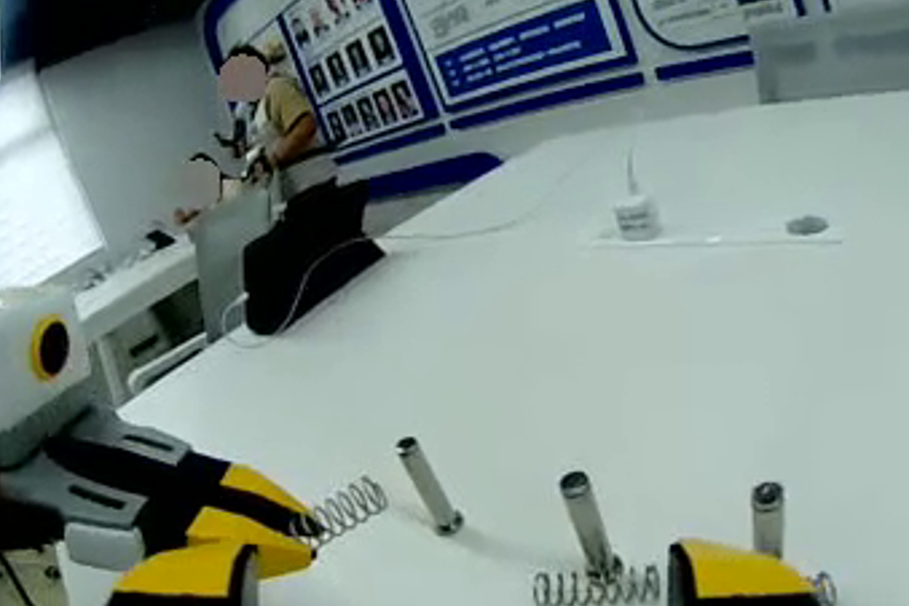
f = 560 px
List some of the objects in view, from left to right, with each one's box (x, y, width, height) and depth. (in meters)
1. gray office chair: [126, 188, 145, 209]; 1.442 m
2. black bag: [244, 182, 139, 153]; 0.746 m
3. silver metal rod: [397, 437, 67, 99]; 0.275 m
4. silver metal rod: [560, 472, 59, 105]; 0.196 m
5. silver metal rod: [751, 483, 35, 75]; 0.153 m

